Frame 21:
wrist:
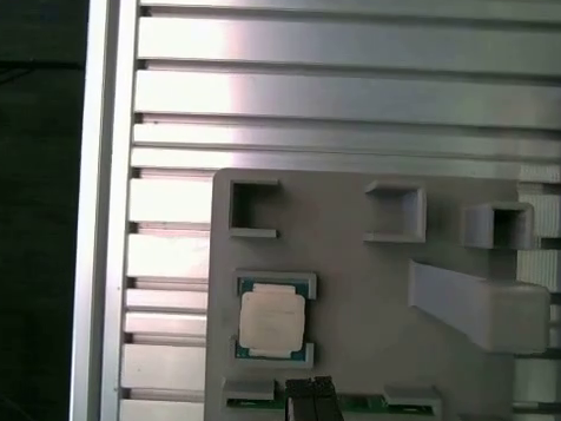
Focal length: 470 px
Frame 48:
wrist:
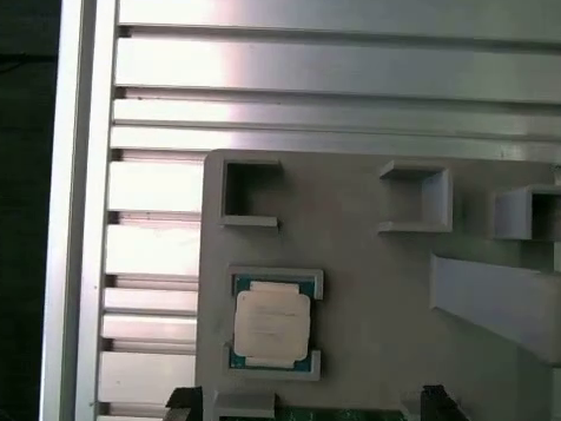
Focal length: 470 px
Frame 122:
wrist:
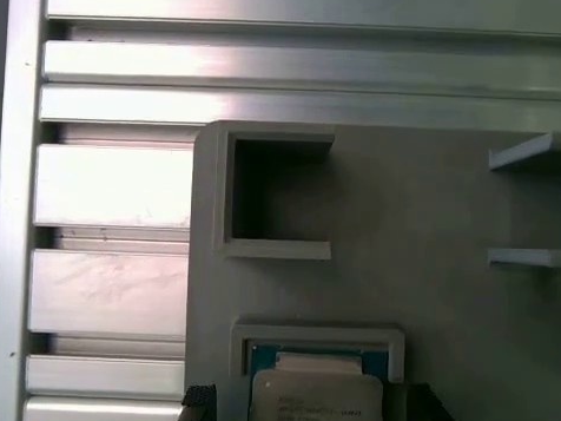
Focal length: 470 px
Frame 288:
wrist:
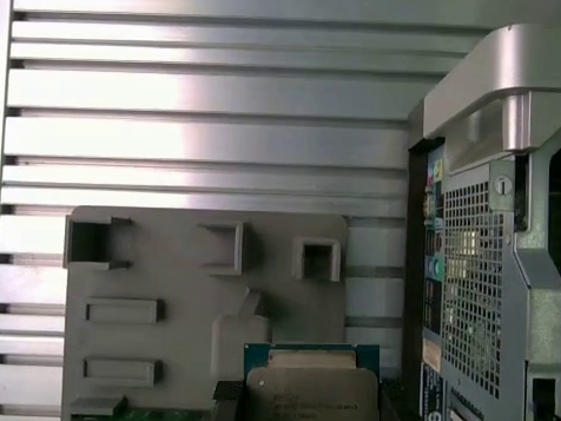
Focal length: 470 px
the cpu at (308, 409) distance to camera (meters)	0.148
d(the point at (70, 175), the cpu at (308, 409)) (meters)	0.307
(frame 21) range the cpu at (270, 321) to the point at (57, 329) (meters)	1.044
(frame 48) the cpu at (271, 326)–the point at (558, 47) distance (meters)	0.255
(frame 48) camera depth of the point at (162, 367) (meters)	0.290
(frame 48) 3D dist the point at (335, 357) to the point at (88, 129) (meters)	0.211
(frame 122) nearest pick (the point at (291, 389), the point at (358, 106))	point at (291, 389)
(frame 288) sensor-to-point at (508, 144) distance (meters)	0.219
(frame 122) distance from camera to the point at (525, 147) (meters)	0.144
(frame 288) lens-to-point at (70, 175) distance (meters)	0.379
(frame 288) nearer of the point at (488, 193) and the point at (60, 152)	point at (488, 193)
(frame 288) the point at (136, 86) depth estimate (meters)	0.383
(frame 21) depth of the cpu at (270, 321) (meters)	0.314
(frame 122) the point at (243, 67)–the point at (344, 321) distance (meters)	0.102
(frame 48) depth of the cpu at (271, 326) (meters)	0.270
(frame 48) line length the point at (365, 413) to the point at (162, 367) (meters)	0.128
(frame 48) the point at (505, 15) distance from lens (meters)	0.300
